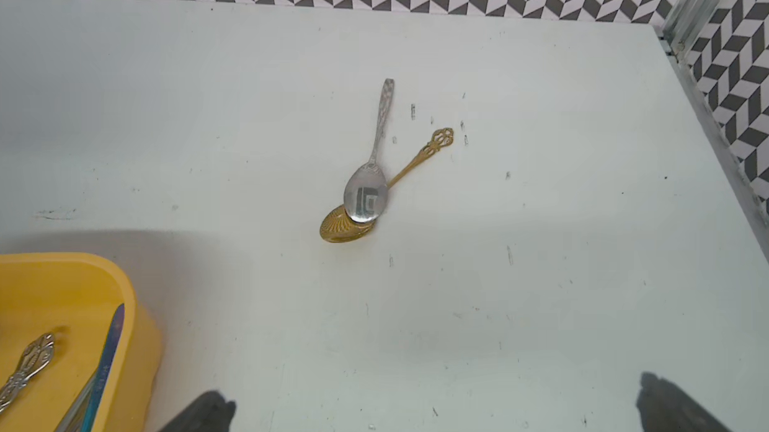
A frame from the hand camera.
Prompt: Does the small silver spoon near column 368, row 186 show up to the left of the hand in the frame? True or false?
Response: True.

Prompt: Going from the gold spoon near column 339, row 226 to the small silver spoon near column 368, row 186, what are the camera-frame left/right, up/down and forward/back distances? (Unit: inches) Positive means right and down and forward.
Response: 0.8, -1.2, 1.2

